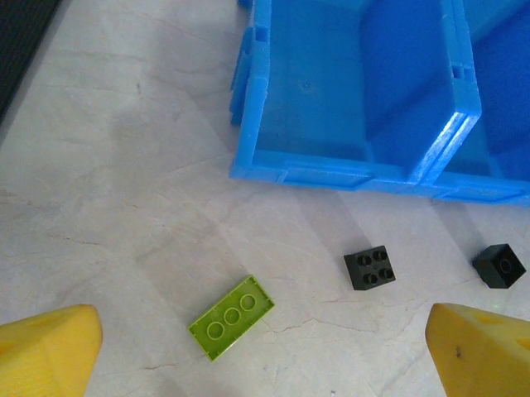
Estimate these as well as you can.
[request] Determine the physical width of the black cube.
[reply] 1.4 inches
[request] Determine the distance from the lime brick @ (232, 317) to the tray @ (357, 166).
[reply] 6.0 inches
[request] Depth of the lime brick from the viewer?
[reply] 9.9 inches
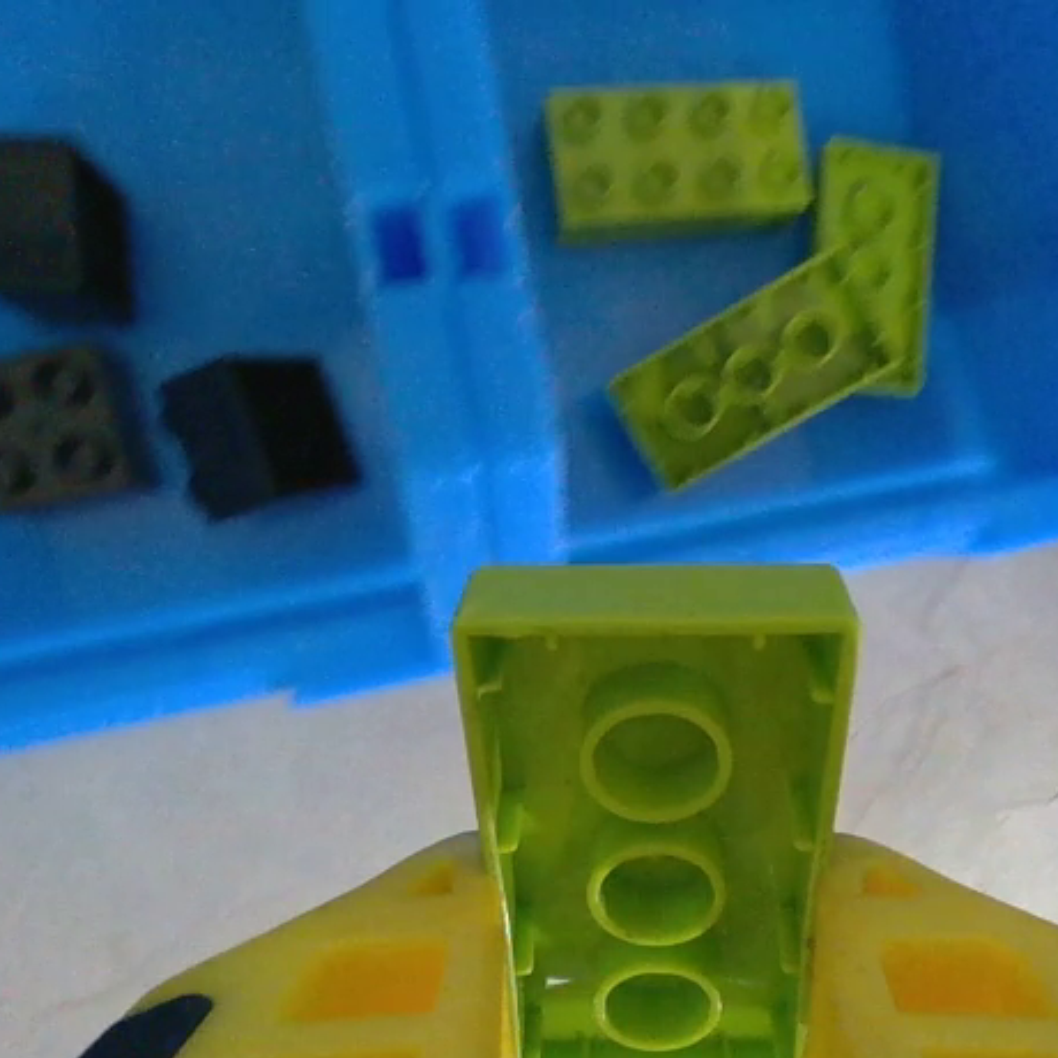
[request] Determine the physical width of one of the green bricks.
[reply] 1.4 inches
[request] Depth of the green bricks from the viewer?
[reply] 8.7 inches
